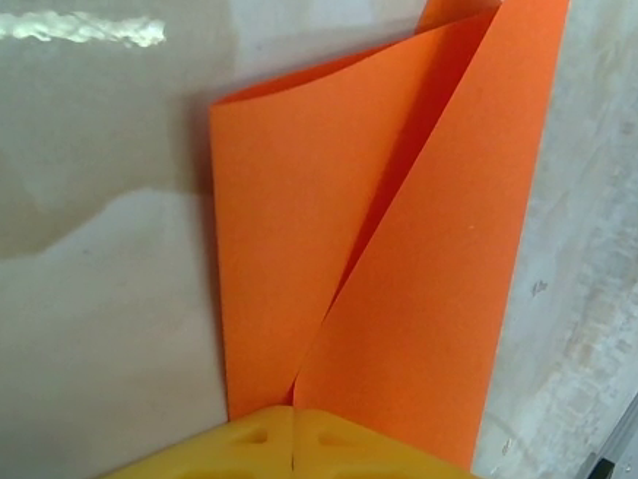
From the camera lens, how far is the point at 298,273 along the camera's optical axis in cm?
8.2

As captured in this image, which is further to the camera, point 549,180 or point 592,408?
point 592,408

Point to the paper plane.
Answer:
(371, 237)

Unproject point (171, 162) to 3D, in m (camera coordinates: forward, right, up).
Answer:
(0.062, -0.016, 0.008)

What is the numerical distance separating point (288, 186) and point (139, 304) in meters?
0.02

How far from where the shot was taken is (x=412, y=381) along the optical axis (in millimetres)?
118

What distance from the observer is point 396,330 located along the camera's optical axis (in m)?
0.11

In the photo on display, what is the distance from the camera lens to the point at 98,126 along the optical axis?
54mm

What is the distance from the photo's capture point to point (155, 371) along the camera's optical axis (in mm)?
70

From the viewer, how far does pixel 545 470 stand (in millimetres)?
298

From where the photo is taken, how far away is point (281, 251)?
78 millimetres

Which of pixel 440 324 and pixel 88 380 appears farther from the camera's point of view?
pixel 440 324

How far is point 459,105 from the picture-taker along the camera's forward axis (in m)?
0.10

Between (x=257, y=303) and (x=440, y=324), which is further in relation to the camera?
(x=440, y=324)

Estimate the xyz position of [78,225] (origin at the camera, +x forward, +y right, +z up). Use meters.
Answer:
(0.056, -0.024, 0.001)

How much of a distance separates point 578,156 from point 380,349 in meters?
0.10

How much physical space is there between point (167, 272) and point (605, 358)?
1.062 ft
